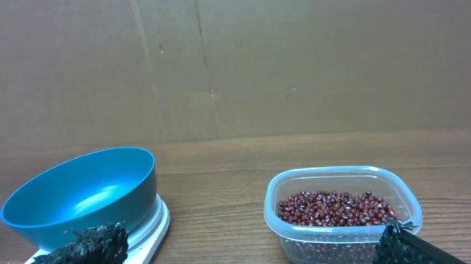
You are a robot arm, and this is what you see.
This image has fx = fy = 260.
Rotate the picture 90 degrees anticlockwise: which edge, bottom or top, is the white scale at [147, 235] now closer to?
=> bottom
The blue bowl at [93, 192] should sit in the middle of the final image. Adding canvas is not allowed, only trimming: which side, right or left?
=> right
